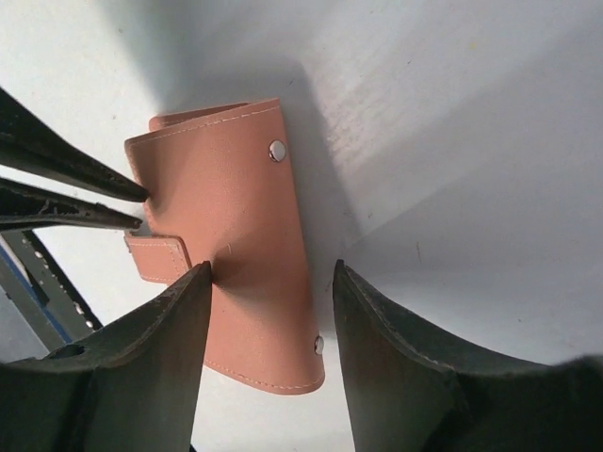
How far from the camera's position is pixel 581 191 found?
0.105 m

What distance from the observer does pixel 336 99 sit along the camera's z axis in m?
0.127

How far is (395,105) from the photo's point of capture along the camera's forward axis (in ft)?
0.391

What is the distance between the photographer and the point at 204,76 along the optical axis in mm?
150

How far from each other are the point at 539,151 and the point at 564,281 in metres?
0.038

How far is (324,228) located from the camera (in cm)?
15.1

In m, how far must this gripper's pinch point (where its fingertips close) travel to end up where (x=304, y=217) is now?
0.024

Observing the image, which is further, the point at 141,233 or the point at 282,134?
the point at 141,233

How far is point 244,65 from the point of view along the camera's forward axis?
0.456ft

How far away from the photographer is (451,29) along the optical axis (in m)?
0.104

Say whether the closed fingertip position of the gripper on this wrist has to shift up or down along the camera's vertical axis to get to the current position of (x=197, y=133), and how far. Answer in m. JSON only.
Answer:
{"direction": "up", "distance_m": 0.047}

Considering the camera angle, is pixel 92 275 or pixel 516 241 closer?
pixel 516 241

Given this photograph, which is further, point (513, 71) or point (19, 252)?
point (19, 252)

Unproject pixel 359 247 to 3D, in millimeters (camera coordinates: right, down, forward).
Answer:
(20, 8, 147)

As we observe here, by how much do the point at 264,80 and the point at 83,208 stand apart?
7.5 cm

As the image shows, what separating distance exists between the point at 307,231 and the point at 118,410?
0.104 metres

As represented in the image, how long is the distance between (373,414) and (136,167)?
12.2cm

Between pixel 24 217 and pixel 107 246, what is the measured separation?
0.129 m

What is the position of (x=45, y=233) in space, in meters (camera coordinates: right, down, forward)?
(-0.186, 0.005, 0.282)

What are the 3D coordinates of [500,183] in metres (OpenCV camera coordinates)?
(0.054, -0.012, 0.114)

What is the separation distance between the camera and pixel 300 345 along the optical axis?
150 mm

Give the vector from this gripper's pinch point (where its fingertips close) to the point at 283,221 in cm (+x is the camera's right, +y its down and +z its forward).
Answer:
(0.5, -1.8, -1.4)

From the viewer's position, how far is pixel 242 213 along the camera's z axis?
0.133 metres

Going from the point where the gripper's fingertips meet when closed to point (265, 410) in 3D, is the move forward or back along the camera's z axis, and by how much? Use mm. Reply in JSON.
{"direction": "forward", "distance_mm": 77}

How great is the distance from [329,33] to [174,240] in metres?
0.092

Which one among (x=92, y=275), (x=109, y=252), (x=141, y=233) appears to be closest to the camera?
(x=141, y=233)

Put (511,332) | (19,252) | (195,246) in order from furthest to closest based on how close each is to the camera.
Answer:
(19,252) → (195,246) → (511,332)
